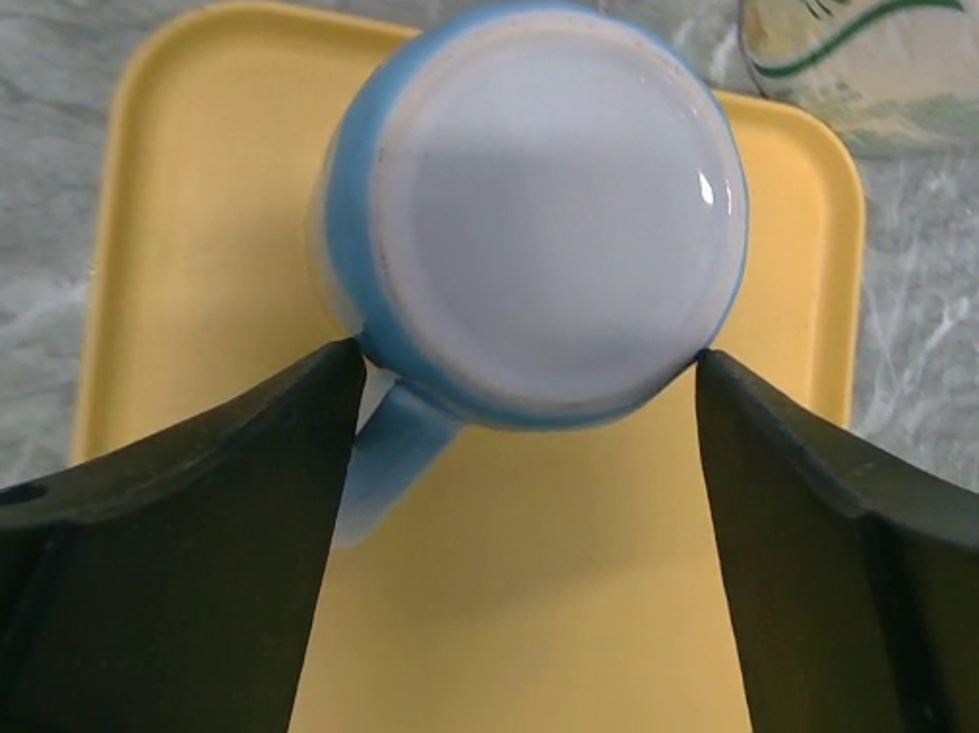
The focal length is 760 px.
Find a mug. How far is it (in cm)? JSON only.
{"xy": [532, 222], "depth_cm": 12.6}
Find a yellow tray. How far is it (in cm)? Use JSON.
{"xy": [536, 594], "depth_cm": 22.5}
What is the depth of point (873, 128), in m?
0.230
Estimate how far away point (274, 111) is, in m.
0.202
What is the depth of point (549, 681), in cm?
22.6
